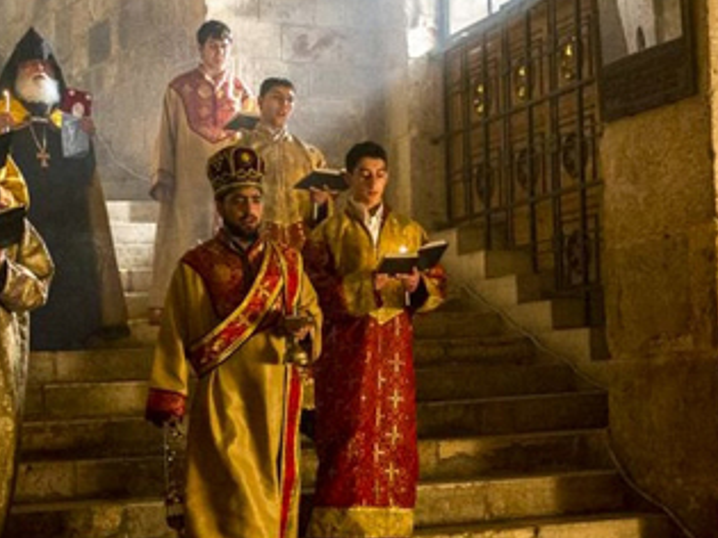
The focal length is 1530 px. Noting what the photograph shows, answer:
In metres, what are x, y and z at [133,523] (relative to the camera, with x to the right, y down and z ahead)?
(-0.90, 1.02, 6.12)

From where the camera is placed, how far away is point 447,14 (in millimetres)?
10467

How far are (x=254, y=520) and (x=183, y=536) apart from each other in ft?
0.86

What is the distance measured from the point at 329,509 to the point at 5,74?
9.74 feet

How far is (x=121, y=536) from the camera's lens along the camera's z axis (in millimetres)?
6093

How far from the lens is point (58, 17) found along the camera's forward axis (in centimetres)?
1333

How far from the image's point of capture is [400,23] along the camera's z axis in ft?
34.5

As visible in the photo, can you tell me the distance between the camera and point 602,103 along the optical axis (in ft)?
23.5

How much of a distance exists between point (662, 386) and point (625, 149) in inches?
42.4

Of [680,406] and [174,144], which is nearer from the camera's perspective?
[680,406]

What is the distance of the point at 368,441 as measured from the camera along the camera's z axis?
6.09 metres

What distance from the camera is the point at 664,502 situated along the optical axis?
267 inches

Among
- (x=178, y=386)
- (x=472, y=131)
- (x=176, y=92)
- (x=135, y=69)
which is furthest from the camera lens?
(x=135, y=69)

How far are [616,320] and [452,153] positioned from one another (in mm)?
3314

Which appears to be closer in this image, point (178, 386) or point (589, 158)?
point (178, 386)

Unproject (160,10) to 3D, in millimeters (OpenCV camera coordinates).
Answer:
(-1487, -1940, 11382)

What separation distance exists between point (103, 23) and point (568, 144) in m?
5.01

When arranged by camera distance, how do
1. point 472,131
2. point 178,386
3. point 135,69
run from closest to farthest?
point 178,386, point 472,131, point 135,69

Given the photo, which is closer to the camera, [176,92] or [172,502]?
[172,502]

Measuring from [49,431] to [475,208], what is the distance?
397cm

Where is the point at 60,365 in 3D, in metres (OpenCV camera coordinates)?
(-1.42, 0.46, 7.22)

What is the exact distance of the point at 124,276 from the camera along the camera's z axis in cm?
910

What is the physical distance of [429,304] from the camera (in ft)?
20.2
